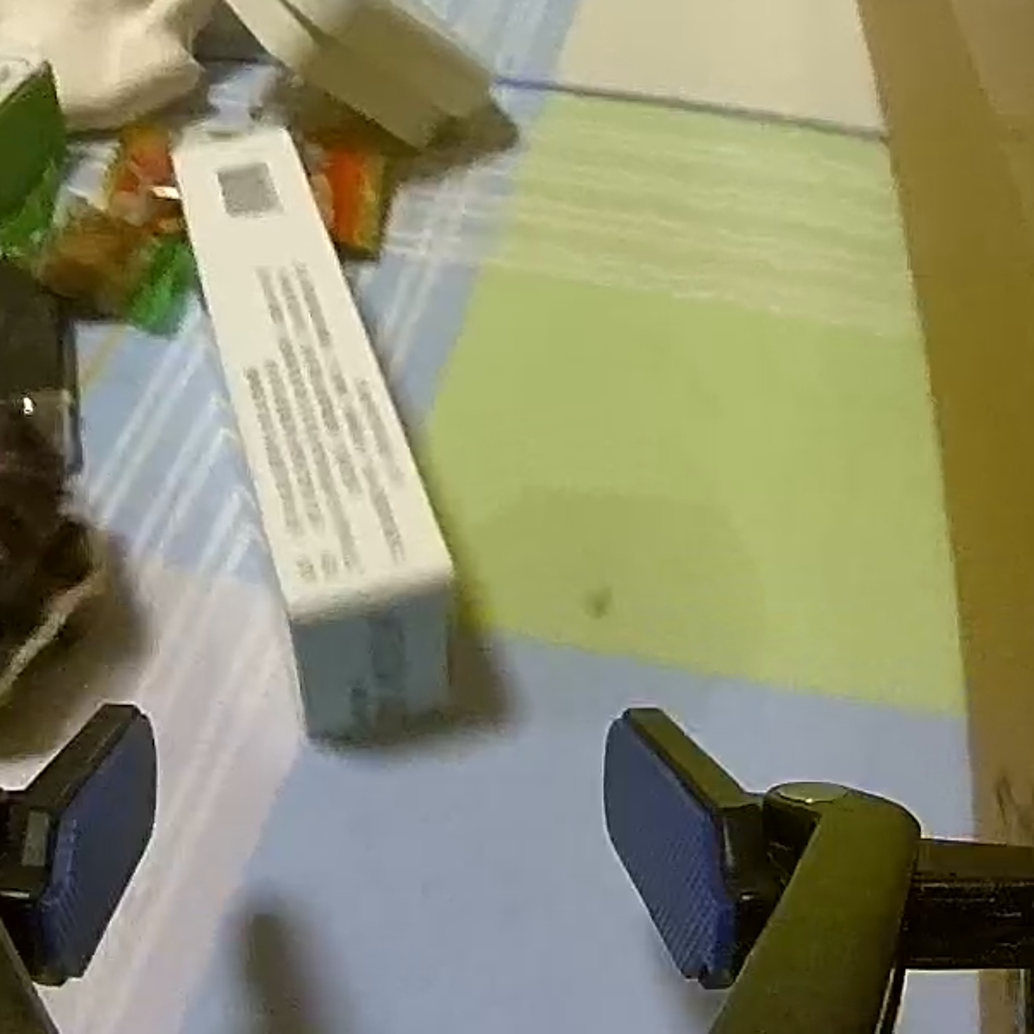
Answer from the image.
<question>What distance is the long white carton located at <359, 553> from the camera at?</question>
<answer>19.4 cm</answer>
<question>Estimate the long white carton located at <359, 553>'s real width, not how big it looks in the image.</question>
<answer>2.5 cm</answer>
